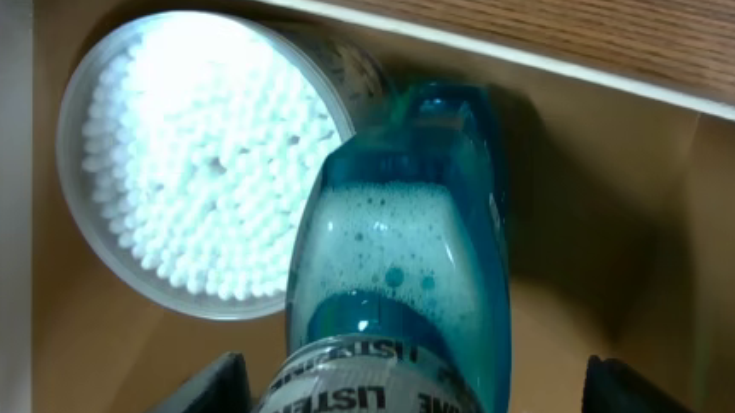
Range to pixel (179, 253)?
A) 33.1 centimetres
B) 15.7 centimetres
B
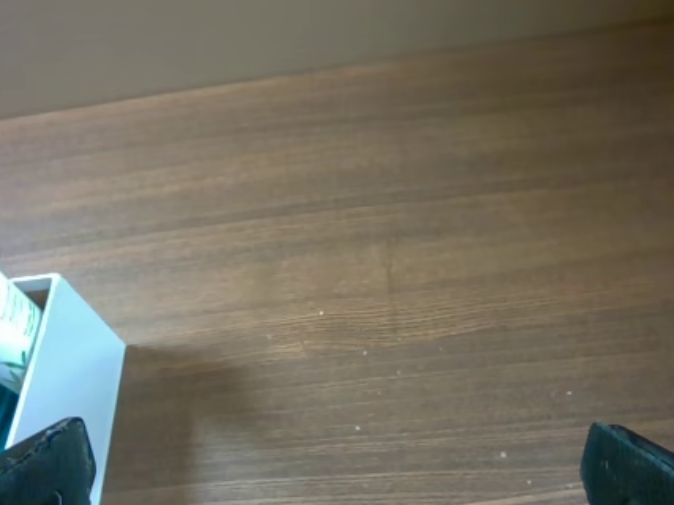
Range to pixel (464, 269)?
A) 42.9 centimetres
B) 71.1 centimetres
A
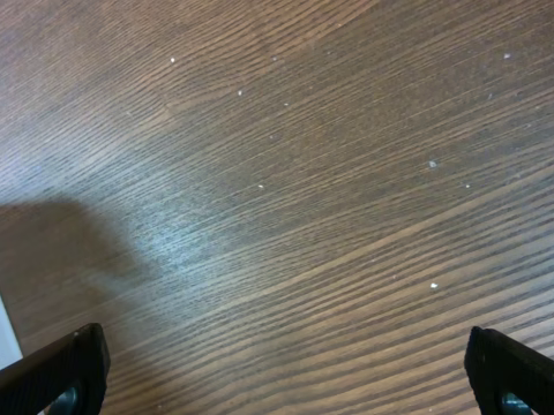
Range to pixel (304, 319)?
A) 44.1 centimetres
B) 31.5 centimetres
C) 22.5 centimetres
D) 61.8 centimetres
C
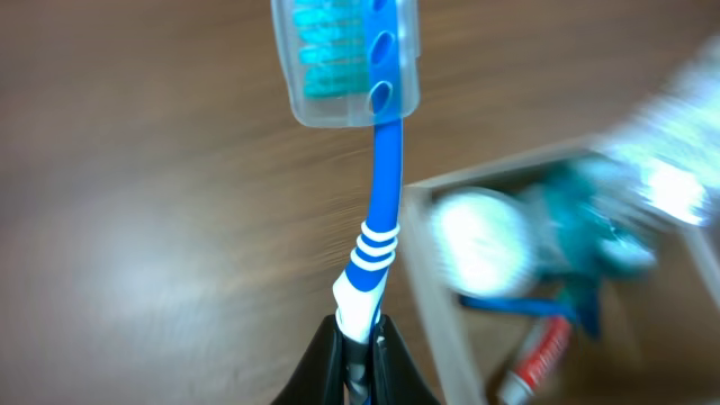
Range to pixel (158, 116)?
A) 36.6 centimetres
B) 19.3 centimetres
A
